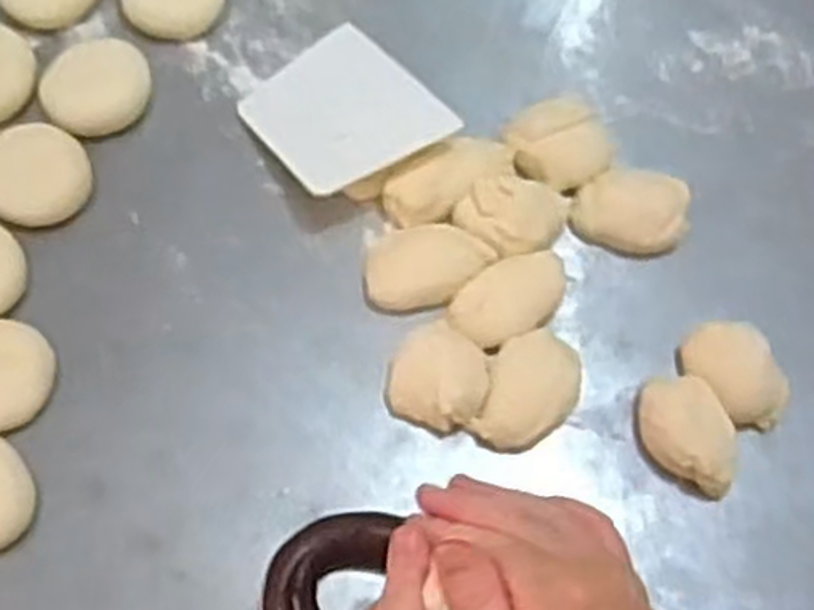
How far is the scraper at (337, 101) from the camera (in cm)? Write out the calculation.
Opposite edges: (281, 166), (411, 73)
Actual span ≈ 9.7 cm
Span in pixels = √((411 - 281)² + (166 - 73)²) = 160 px
Focal length ≈ 1080 px
Depth = focal length × actual span / span in pixels = 1080 × 9.7 / 160 = 65.5 cm
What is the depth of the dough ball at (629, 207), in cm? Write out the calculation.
Opposite edges: (569, 212), (689, 212)
Actual span ≈ 7.2 cm
Span in pixels = 689 - 569 = 120 px
Depth = focal length × actual span / span in pixels = 1080 × 7.2 / 120 = 64.8 cm
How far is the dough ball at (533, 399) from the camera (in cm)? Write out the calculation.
Opposite edges: (526, 333), (526, 452)
Actual span ≈ 6.7 cm
Span in pixels = 452 - 333 = 119 px
Depth = focal length × actual span / span in pixels = 1080 × 6.7 / 119 = 60.8 cm
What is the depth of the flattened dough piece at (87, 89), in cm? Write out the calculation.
Opposite edges: (38, 89), (152, 89)
Actual span ≈ 7.2 cm
Span in pixels = 152 - 38 = 114 px
Depth = focal length × actual span / span in pixels = 1080 × 7.2 / 114 = 68.2 cm
